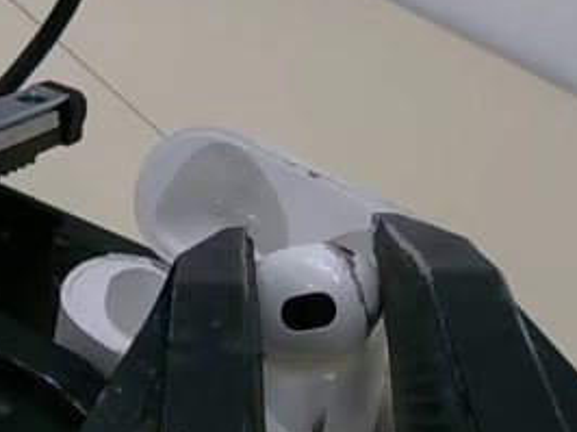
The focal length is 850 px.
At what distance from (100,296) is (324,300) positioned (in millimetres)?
35

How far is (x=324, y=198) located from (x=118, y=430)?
0.189 ft

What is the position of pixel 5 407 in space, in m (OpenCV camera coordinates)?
(-0.035, 0.024, 0.104)

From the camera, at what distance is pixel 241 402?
0.216ft

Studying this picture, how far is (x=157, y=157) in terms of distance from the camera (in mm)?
120

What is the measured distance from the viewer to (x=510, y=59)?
2.569ft

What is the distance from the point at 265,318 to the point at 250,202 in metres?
0.029

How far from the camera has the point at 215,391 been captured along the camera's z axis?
0.219 ft

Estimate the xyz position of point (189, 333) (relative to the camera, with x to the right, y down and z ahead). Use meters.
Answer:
(-0.009, 0.010, 0.073)

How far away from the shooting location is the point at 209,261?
0.084 m

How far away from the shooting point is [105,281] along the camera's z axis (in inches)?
4.60

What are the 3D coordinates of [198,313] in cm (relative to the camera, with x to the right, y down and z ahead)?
(-0.8, 0.9, 7.5)

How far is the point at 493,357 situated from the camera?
70 mm

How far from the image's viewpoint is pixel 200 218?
0.121m

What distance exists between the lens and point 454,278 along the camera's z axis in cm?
7.9
